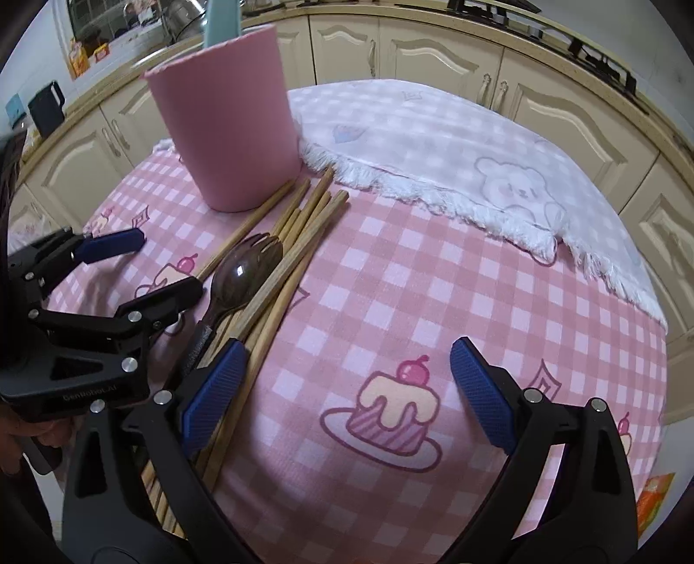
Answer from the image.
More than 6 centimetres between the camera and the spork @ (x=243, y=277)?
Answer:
Yes.
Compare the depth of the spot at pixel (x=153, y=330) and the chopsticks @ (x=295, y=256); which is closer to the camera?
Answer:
spot at pixel (x=153, y=330)
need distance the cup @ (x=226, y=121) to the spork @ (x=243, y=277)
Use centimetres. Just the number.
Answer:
8.3
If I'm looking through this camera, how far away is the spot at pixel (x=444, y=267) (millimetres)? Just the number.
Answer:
139
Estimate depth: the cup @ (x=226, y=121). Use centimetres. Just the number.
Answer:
11.4
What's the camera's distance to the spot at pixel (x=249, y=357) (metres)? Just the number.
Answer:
0.115
